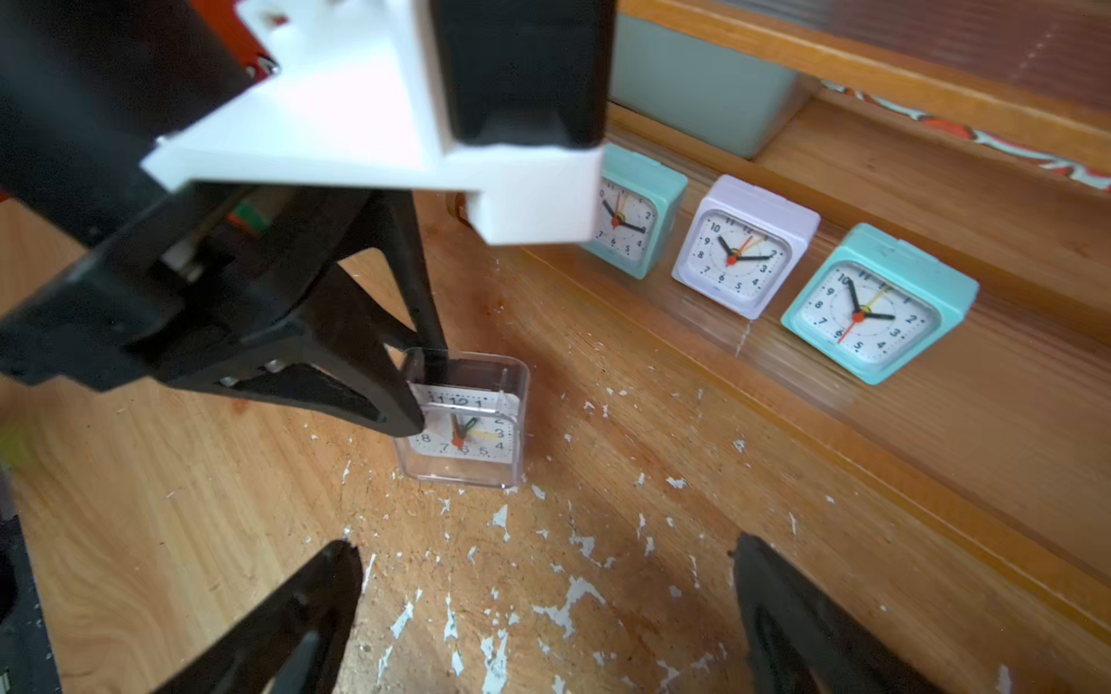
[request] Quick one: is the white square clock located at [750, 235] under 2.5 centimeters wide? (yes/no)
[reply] No
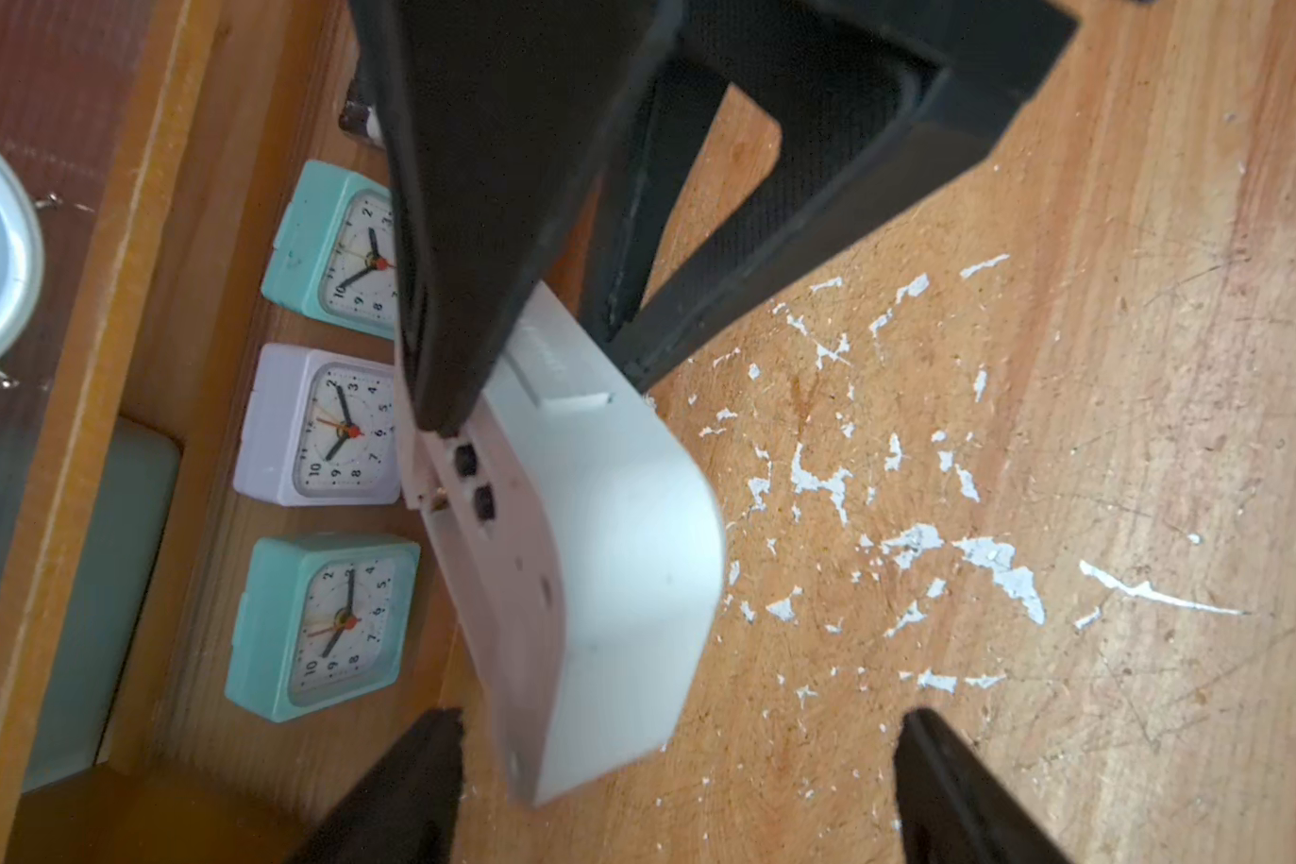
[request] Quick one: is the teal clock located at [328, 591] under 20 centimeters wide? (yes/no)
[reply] Yes
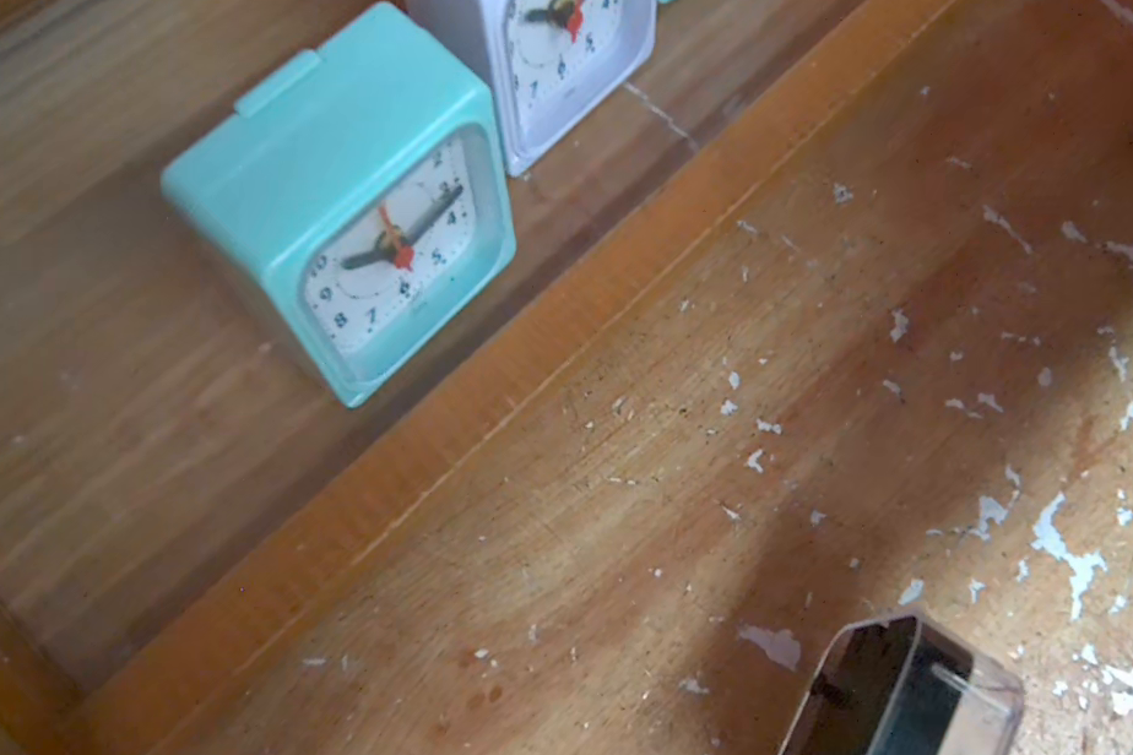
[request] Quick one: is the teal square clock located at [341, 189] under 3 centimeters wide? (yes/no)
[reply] No
